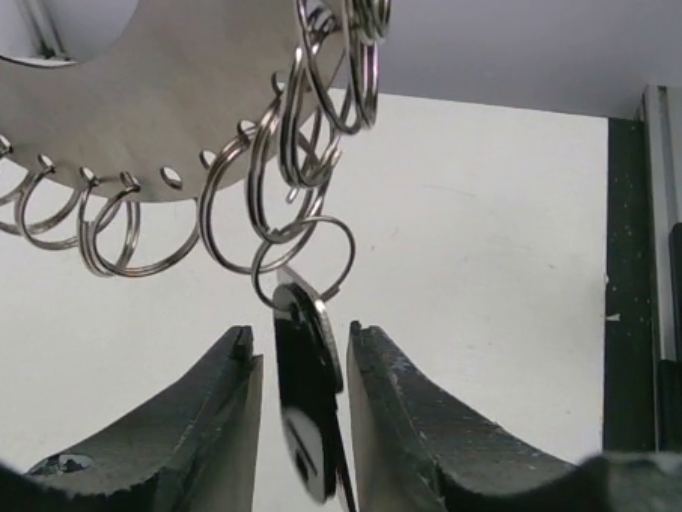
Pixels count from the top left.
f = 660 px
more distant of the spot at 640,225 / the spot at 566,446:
the spot at 640,225
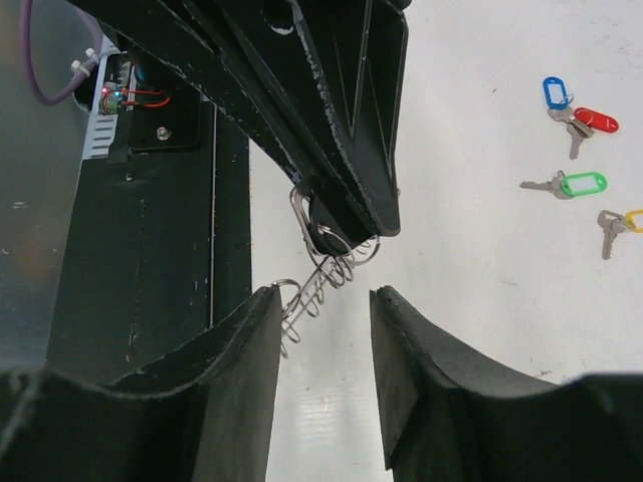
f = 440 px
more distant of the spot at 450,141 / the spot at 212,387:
the spot at 450,141
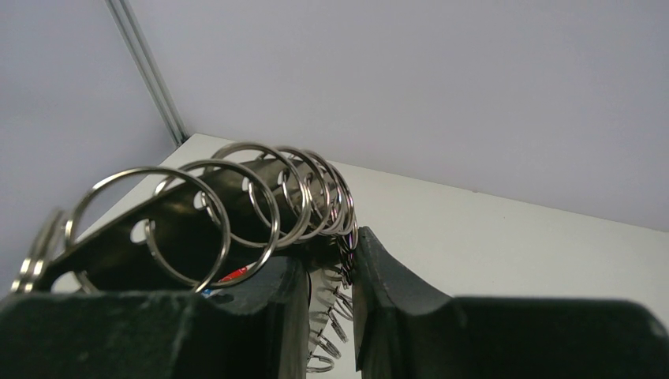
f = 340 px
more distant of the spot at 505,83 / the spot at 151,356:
the spot at 505,83
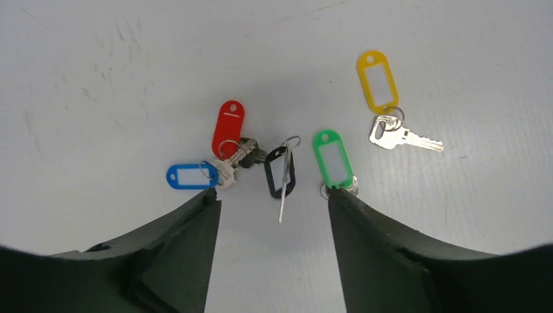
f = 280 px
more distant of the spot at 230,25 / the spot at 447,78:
the spot at 230,25
